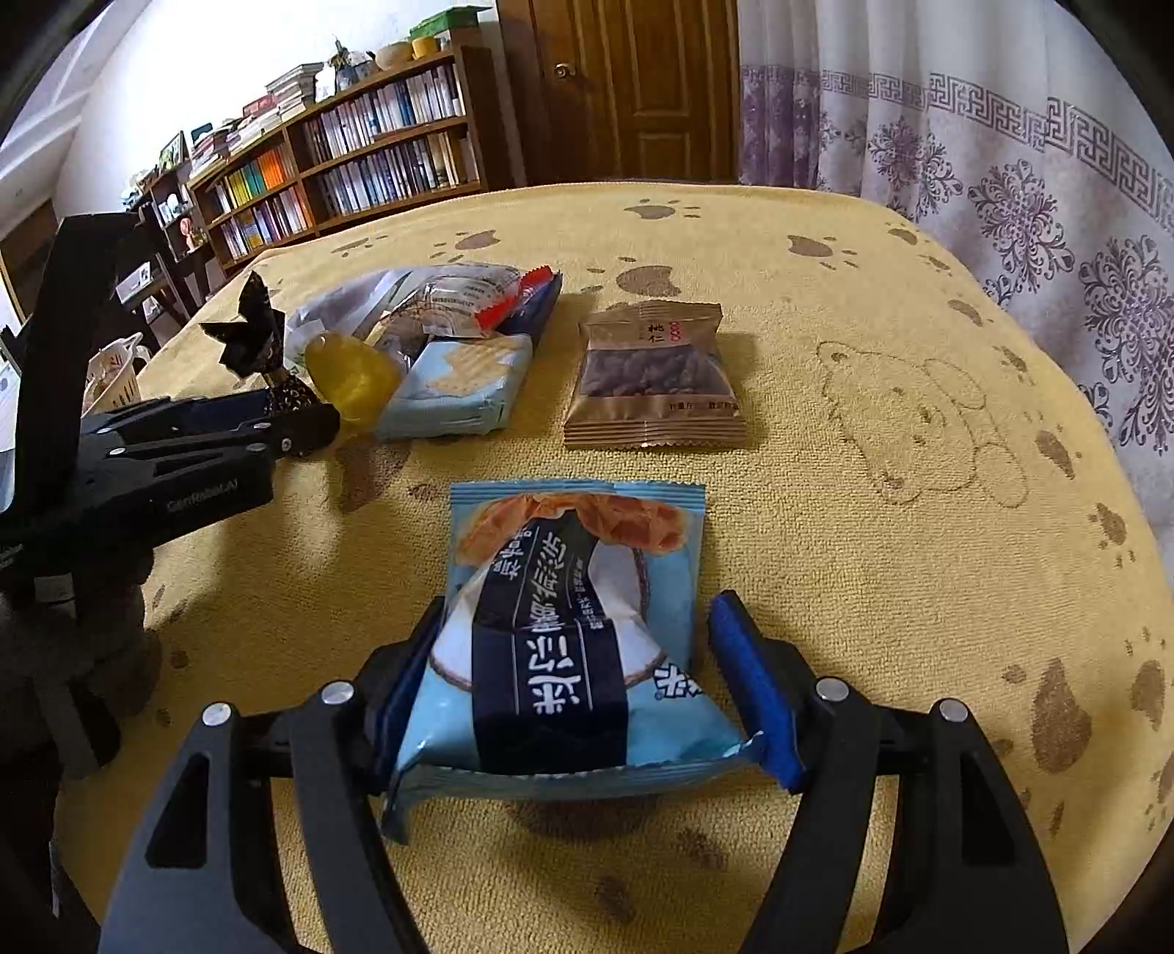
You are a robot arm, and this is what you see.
Where in the image do you see a yellow jelly cup, and how far from the camera (in millimeters)?
(353, 375), 168 millimeters
Locate the yellow paw-print cloth with one point.
(918, 368)
Locate a bookshelf and estimate the distance from the camera (millimeters).
(353, 162), 1221 millimeters
Give the pixel coordinates of a light-blue snack packet.
(573, 632)
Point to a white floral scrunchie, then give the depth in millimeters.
not in view
